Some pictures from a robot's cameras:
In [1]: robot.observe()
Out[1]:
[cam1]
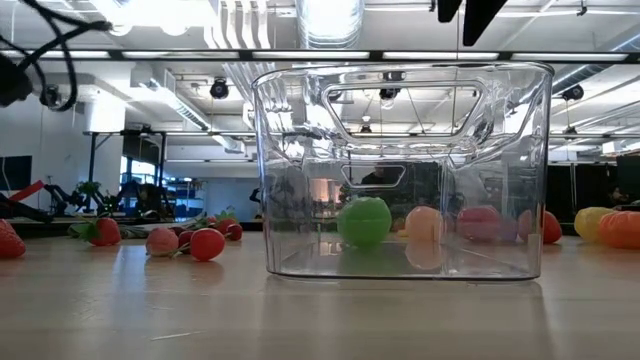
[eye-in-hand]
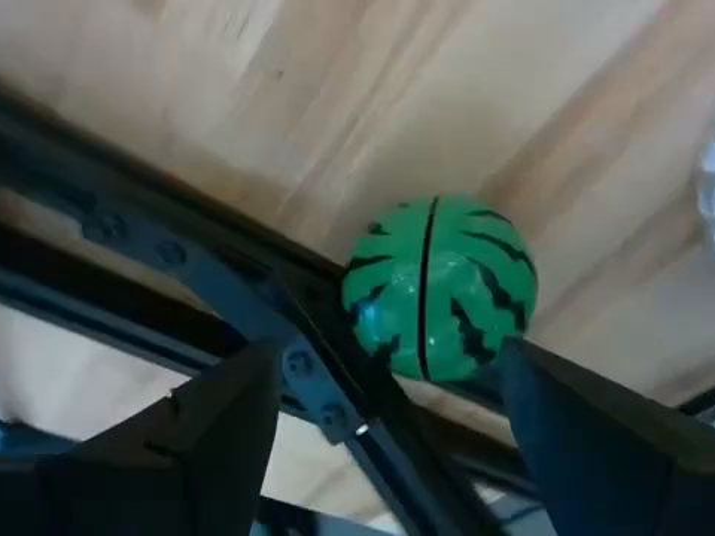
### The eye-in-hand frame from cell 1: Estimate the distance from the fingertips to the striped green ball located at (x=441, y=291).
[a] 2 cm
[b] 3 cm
[b]

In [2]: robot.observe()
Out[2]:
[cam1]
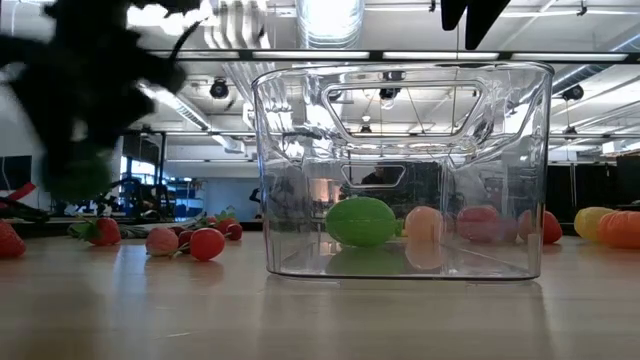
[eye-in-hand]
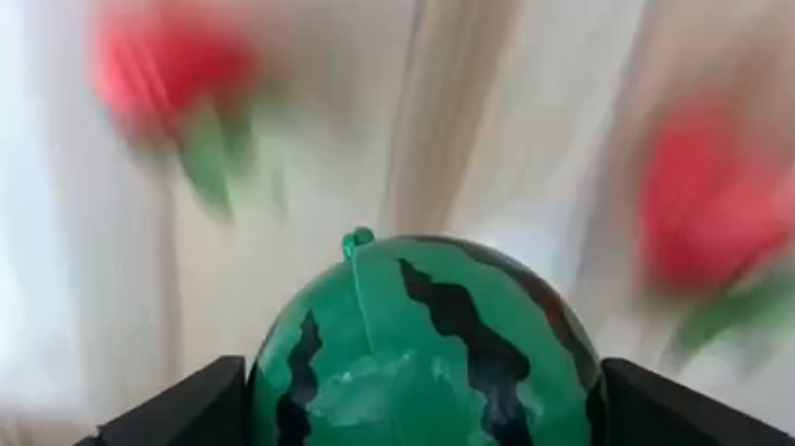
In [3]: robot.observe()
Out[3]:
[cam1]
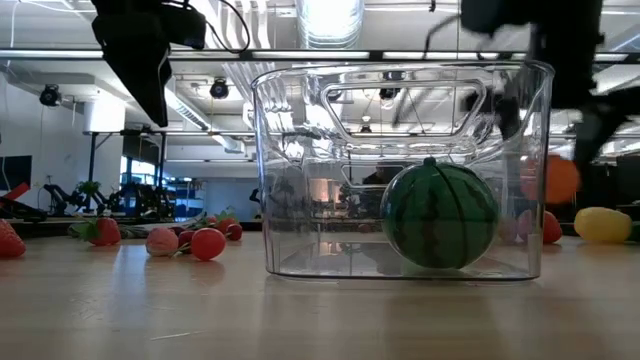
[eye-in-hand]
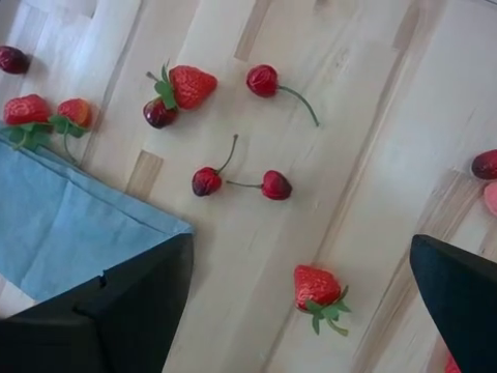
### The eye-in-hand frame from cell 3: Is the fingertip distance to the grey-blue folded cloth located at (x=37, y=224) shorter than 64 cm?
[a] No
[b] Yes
[b]

